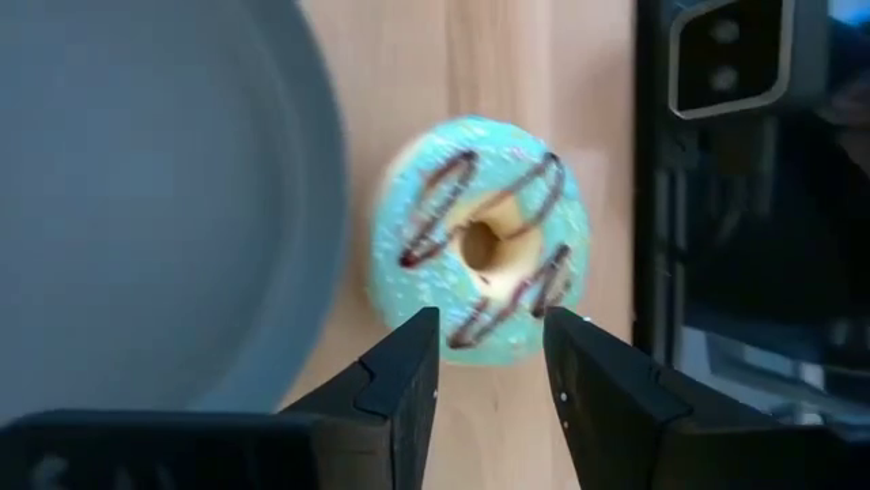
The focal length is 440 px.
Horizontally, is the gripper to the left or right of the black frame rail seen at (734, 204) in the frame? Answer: Left
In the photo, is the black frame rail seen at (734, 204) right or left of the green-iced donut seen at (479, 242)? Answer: Right
